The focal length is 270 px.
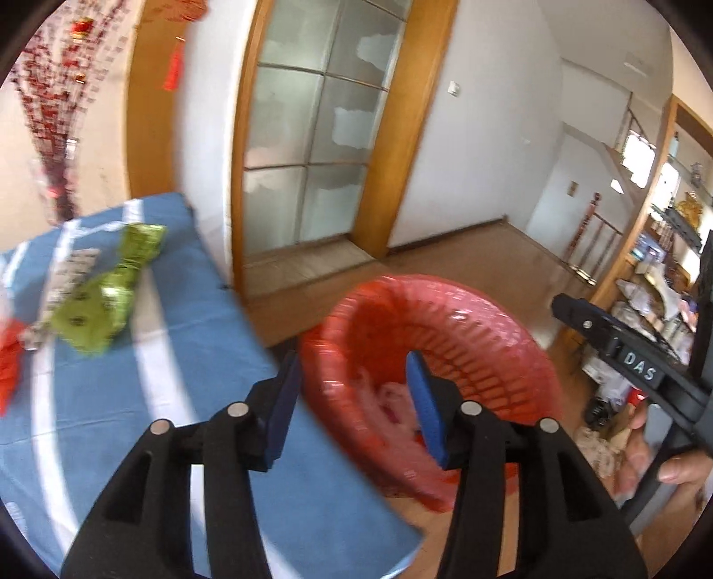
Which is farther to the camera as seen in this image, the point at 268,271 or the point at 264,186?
the point at 268,271

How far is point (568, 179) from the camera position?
138.80 inches

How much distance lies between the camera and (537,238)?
159.84 inches

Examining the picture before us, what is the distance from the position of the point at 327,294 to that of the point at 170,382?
1.290 meters

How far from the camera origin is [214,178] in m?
0.786

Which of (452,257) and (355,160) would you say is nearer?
(355,160)

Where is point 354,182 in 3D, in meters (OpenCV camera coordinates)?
(-0.004, -0.686, 1.637)

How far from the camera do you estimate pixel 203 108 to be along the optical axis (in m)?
0.603

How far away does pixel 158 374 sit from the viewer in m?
0.161

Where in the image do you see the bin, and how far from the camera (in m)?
(446,320), 0.380 m

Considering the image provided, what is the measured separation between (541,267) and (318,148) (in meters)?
2.732

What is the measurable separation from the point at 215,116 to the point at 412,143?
3.385 feet

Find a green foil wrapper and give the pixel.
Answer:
(112, 293)

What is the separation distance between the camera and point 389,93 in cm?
127.6

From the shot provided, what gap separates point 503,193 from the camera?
2737 millimetres

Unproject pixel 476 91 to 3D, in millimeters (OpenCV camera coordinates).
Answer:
(822, -1354, 1349)

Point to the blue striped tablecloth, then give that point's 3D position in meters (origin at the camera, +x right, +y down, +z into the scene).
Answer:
(133, 401), at (-0.160, 0.080, 0.138)

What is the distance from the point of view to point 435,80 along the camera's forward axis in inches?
42.55

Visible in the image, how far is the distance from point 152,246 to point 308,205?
1.345m

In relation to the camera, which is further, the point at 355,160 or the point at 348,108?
the point at 355,160
